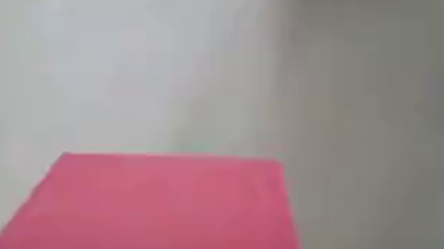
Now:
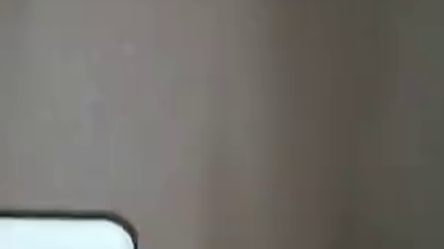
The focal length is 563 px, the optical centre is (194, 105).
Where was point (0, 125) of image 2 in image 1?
out of view
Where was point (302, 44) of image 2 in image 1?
[376, 70]
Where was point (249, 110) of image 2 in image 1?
[254, 153]
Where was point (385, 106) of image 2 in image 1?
out of view
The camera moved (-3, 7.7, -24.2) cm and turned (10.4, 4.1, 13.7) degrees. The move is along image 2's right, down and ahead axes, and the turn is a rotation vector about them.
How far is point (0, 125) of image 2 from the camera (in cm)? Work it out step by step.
In image 1: out of view, so can't triangulate
Depth by eye ≈ 57.5 cm
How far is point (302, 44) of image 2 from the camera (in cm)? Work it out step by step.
In image 1: (376, 70)
Lens distortion: small
With the camera's turn undone = (376, 70) rotated by (-10.4, -4.1, -13.7) degrees = (331, 135)
Shift in y = 135 - 44 = 91 px
Pixels from centre = 135 - 105 = 30 px
Depth = (focal length × move down - pixels from centre × move ahead) / shift = (563 × 7.7 - 30 × (-24.2)) / 91 = (4335.1 - (-726)) / 91 = 5061.1 / 91 = 55.6 cm
